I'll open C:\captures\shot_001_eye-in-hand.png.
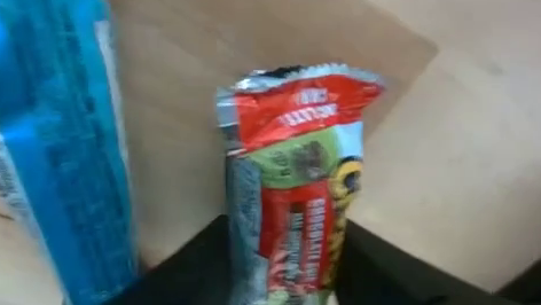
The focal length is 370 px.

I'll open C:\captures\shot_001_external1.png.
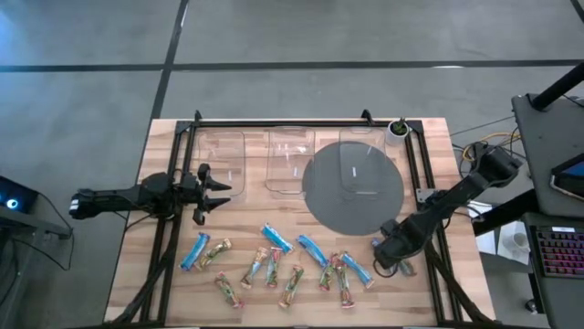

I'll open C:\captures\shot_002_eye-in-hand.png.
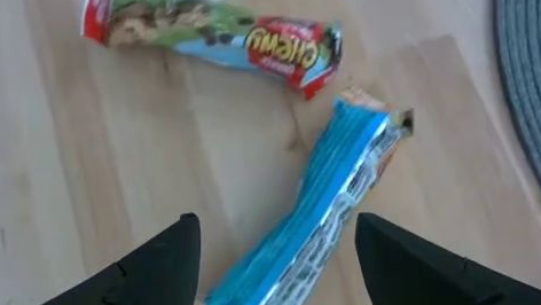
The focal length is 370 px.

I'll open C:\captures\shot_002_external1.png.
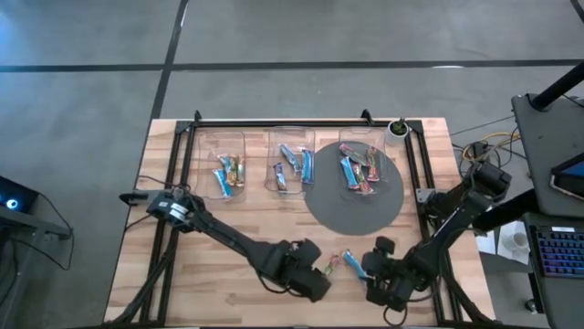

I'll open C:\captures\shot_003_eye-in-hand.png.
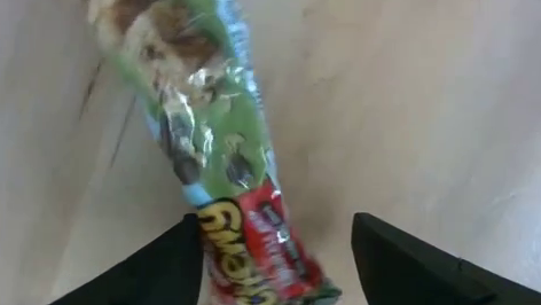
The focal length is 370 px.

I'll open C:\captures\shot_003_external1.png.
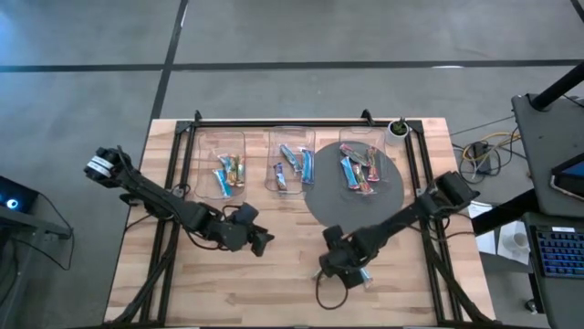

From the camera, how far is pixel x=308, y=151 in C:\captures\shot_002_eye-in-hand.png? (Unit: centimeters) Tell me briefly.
Around 17.9 cm.
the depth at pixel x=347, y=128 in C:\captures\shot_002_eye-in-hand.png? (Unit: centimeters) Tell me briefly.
Somewhere near 16.0 cm.
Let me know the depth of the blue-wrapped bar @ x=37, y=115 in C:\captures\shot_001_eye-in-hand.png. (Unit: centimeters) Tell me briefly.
Estimated at 6.3 cm.
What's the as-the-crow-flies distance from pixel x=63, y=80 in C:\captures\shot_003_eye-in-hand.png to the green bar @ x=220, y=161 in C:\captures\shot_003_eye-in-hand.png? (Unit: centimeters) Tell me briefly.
Just about 5.3 cm.
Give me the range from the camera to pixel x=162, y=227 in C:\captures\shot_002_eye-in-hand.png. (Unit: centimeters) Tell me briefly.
17.1 cm or so.
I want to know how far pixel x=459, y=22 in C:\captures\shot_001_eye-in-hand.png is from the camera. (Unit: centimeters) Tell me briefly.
8.5 cm or so.
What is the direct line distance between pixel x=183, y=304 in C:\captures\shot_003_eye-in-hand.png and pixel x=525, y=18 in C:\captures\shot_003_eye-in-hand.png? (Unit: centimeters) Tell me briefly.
The distance is about 12.6 cm.
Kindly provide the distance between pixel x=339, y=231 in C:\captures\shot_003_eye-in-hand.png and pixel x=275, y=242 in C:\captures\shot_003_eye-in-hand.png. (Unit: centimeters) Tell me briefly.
approx 3.2 cm
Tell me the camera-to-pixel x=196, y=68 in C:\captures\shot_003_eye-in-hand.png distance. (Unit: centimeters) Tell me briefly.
That's 8.2 cm.
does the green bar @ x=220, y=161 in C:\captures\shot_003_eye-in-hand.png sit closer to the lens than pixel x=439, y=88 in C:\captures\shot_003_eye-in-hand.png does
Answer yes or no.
yes
